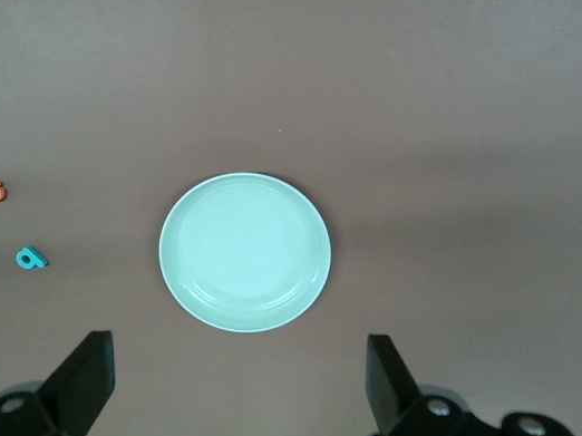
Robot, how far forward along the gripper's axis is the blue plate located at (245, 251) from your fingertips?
0.351 m
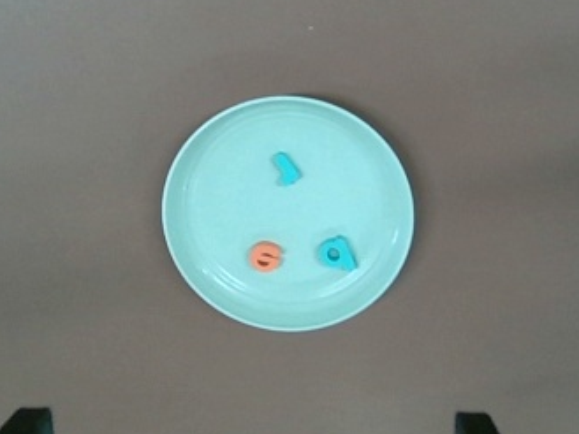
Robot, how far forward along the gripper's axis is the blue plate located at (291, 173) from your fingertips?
0.386 m
